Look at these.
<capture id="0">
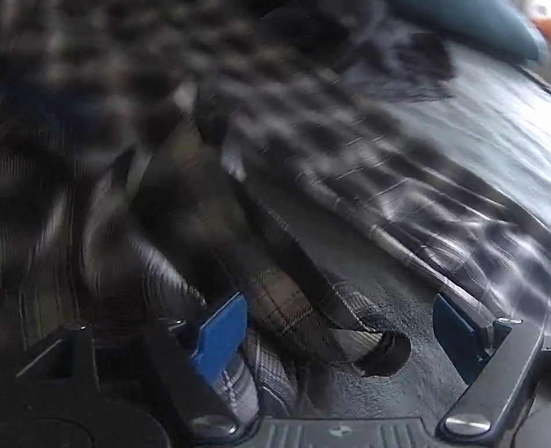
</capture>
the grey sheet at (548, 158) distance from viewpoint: 65.4 cm
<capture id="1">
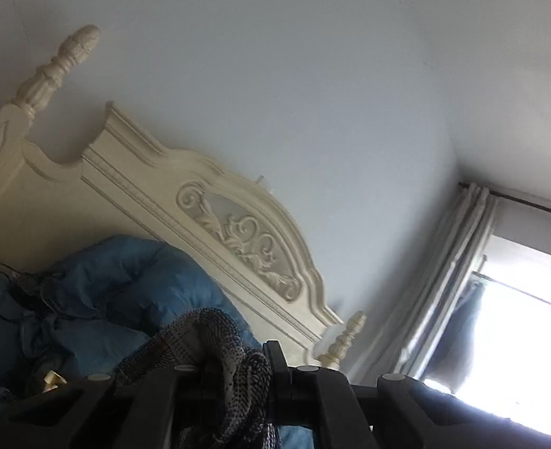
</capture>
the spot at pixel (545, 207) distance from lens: 225.9 cm
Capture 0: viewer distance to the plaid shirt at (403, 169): 41.7 cm
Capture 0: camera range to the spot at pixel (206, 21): 51.9 cm
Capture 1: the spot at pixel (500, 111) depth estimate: 197.1 cm
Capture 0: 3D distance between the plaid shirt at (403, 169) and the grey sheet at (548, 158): 42.9 cm
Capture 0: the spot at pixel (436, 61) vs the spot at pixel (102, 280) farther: The spot at pixel (436, 61)
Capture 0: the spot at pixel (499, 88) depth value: 87.9 cm
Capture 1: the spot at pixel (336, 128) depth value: 172.8 cm
